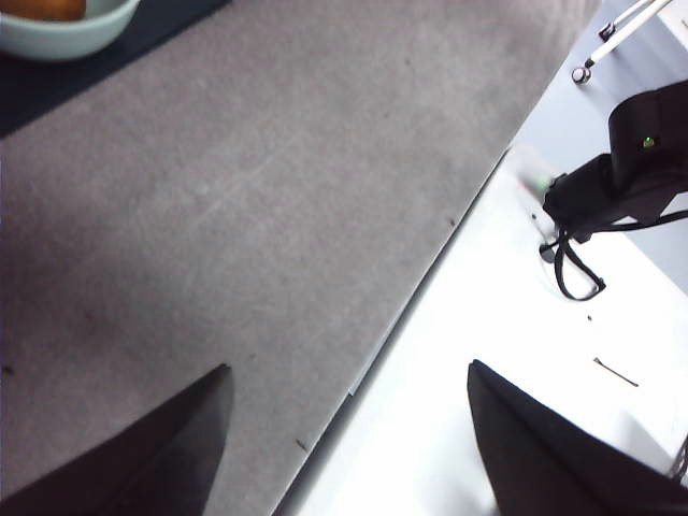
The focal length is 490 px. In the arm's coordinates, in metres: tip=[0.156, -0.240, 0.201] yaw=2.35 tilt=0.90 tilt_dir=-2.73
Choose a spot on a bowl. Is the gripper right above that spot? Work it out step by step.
Bowl: at (65, 32)
Spot straight below the gripper: (220, 446)
Error right in the image ≈ -0.116 m
Error up in the image ≈ 0.192 m
Image right, in the arm's axes = (cos(yaw), sin(yaw)) = (cos(2.35), sin(2.35)) = (-0.703, 0.711)
Image up, in the arm's axes = (-sin(yaw), cos(yaw)) = (-0.711, -0.703)
Move = error right × image right + error up × image up = -0.116 × (-0.703, 0.711) + 0.192 × (-0.711, -0.703) = (-0.055, -0.217) m
Target = tip + move = (0.156, -0.240) + (-0.055, -0.217) = (0.101, -0.457) m
Length of the move = √((-0.055)² + (-0.217)²) = 0.224 m
Lined up (within 0.02 m)? 0.224 ≥ 0.02, so no
